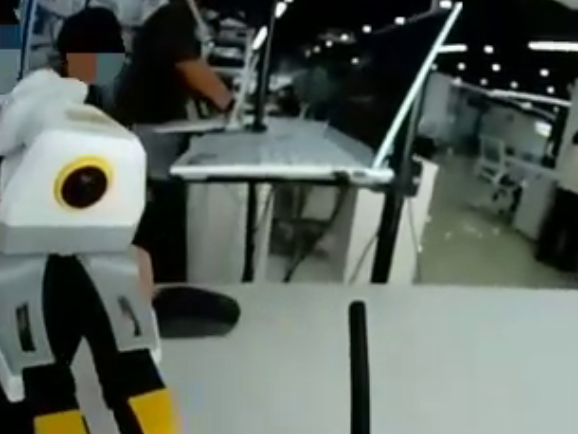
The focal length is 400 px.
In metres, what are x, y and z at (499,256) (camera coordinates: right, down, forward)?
(1.629, 0.257, 2.819)

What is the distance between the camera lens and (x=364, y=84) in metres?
0.643

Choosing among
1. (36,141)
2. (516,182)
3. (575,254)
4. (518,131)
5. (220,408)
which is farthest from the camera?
(518,131)

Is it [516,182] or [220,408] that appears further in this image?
[516,182]

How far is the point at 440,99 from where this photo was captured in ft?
16.412

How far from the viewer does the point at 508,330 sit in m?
0.433

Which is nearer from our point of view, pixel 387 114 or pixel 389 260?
pixel 387 114

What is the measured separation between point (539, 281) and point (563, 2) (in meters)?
2.886

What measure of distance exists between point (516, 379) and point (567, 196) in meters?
3.131

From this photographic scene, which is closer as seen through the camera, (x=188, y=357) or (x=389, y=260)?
(x=188, y=357)

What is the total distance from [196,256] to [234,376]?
1468 mm

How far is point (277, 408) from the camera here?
29.0 cm

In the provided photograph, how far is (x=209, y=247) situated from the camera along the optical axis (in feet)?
5.732

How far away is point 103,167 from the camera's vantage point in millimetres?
164

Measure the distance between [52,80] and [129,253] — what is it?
0.104m

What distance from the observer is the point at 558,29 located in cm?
356.8

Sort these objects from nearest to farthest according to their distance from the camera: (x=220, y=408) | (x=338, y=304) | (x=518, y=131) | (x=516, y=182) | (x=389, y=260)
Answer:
1. (x=220, y=408)
2. (x=338, y=304)
3. (x=389, y=260)
4. (x=516, y=182)
5. (x=518, y=131)

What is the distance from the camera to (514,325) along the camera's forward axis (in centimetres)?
45.0

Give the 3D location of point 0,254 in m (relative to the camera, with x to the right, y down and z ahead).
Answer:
(-0.142, 0.009, 0.160)

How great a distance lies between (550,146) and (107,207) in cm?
547.1

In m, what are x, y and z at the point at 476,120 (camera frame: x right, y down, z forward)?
(2.429, -1.403, 4.889)

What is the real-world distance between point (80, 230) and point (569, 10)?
4661 millimetres

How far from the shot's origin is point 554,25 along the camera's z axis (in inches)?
138.47
